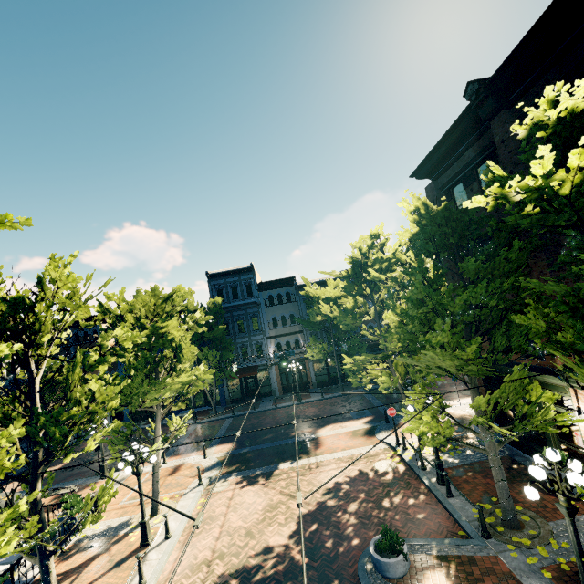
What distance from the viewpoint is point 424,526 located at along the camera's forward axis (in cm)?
957

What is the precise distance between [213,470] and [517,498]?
551 inches

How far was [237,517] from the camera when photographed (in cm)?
1184

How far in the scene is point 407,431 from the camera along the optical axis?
9.55 metres

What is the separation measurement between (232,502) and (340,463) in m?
5.43

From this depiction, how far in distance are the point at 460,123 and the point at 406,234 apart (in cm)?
587

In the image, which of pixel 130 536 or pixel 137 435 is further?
pixel 137 435

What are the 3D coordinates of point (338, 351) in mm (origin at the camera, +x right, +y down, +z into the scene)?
(4946, 6416, 31344)

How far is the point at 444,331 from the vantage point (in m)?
7.88

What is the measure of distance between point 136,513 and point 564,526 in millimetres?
16103

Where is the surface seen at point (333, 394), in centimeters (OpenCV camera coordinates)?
(385, 952, 2708)

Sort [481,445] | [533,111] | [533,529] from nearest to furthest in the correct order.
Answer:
[533,111]
[533,529]
[481,445]

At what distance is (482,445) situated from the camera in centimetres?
1341

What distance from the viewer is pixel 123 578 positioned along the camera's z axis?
959 cm

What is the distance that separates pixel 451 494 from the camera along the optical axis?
34.6 ft

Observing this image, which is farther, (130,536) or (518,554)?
(130,536)

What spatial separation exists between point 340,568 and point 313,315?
63.5 feet

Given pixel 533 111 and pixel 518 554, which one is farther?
pixel 518 554

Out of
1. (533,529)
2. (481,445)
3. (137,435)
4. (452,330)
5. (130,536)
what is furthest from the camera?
(137,435)

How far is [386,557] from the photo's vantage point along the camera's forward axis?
7949 millimetres

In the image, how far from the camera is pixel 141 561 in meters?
10.2

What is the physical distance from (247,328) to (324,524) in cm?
2274

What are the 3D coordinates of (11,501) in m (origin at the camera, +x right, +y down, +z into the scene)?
(-6.72, 5.02, 7.00)
